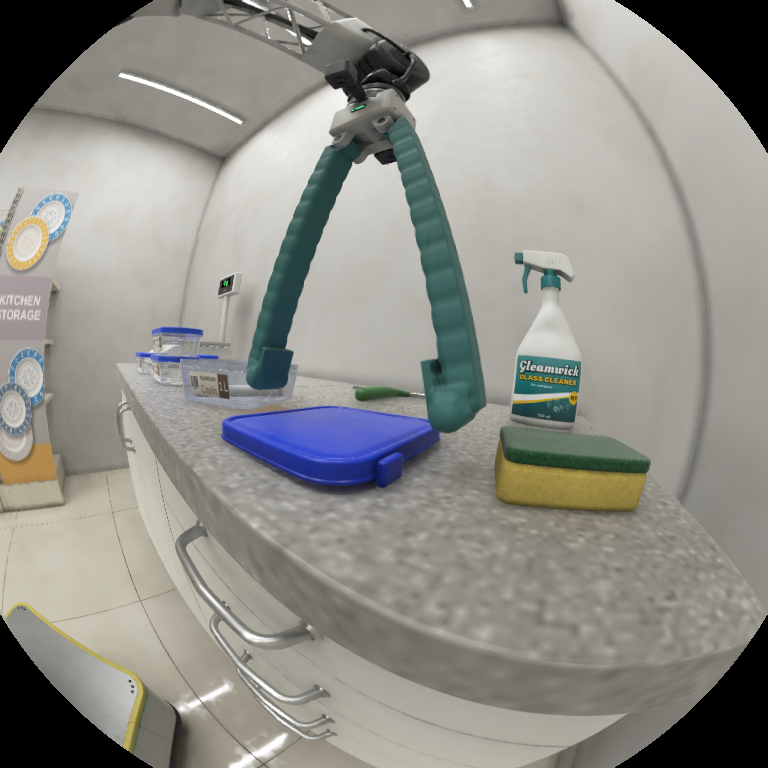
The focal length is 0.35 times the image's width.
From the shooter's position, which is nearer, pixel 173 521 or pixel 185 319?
pixel 173 521

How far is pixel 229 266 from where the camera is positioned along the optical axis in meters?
1.259

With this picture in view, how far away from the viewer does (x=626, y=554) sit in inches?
2.55

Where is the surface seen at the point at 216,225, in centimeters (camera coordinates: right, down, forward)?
(-120.5, -114.0, 144.5)

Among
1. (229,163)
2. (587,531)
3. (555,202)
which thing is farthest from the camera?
(229,163)

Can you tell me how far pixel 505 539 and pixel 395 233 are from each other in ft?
2.643

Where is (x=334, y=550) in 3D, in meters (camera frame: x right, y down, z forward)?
(-0.018, 0.061, 0.084)

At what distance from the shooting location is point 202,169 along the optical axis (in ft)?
4.818

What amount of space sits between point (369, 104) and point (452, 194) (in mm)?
561

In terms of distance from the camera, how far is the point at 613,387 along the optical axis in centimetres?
44.3

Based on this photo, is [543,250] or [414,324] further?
[414,324]

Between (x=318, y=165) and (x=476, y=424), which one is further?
(x=476, y=424)

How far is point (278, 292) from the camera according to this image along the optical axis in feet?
0.780

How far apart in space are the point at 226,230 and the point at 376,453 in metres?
1.863

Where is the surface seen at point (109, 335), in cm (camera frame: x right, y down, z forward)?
(-198.6, -35.1, 120.4)

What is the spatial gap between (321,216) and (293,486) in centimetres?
24.7

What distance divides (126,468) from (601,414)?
2.725m

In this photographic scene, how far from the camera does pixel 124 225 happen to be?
1085 mm

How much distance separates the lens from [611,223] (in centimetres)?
40.4

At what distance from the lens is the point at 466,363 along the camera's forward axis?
0.149 metres

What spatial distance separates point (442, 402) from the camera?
150 millimetres

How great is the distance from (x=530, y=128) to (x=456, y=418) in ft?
3.081

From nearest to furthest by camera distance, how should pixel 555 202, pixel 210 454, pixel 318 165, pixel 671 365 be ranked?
1. pixel 210 454
2. pixel 318 165
3. pixel 671 365
4. pixel 555 202
